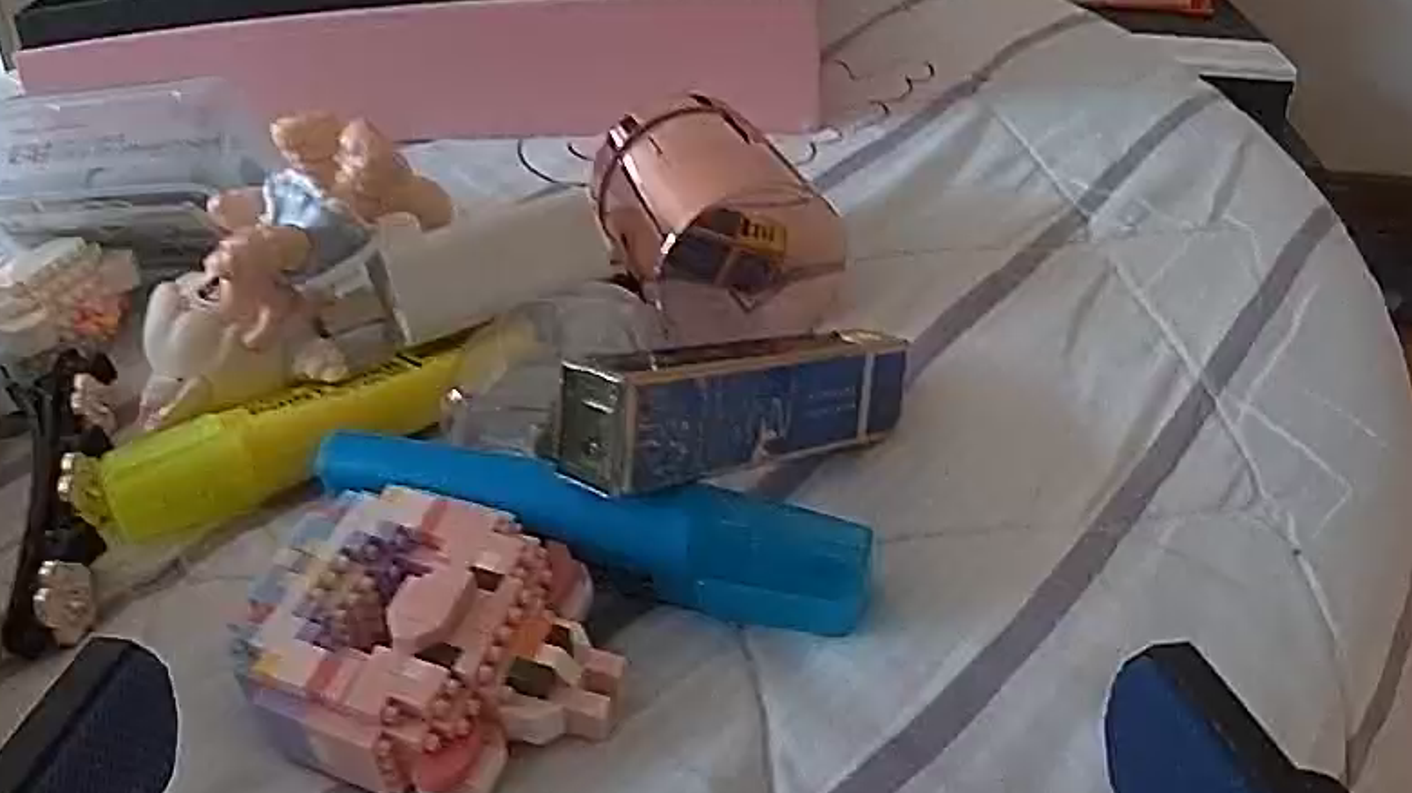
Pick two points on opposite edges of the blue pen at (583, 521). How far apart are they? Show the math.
Actual size ≈ 10.2 cm
Edge pixels: (319, 460), (866, 588)
Size in pixels = √((866 − 319)² + (588 − 460)²) = 562 px
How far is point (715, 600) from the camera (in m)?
0.184
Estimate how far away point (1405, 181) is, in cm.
158.8
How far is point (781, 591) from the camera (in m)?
0.182
